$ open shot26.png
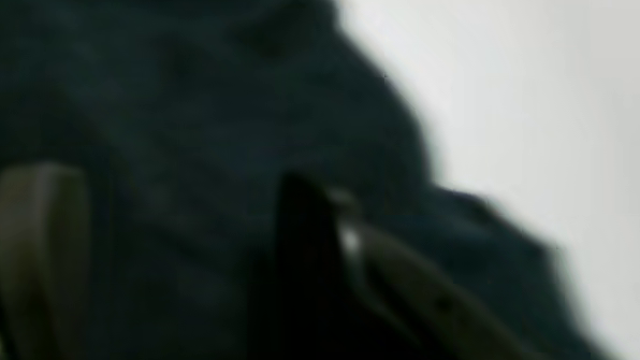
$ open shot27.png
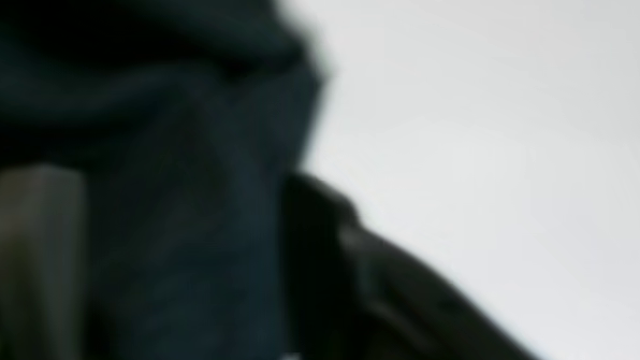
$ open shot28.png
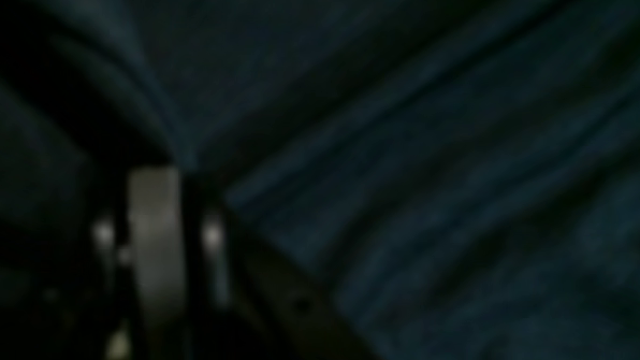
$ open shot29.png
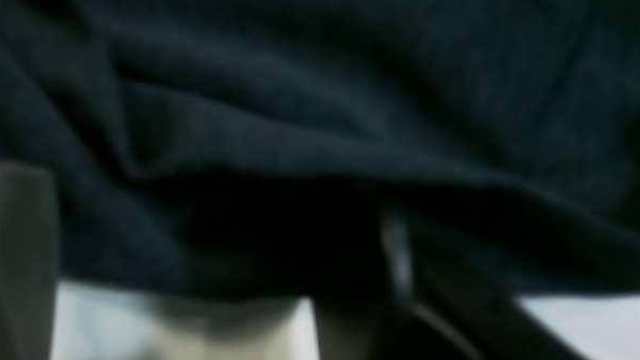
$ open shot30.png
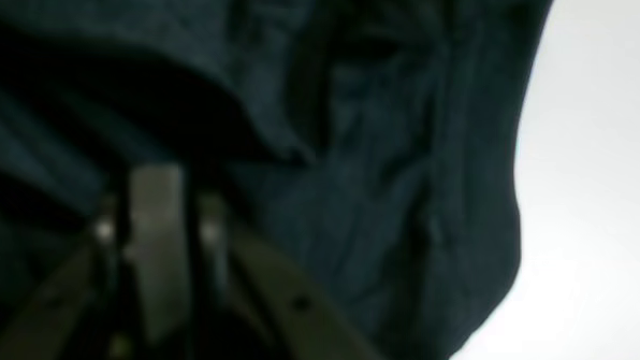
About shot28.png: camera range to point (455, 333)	16.1 cm
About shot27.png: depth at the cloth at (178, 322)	14.2 cm
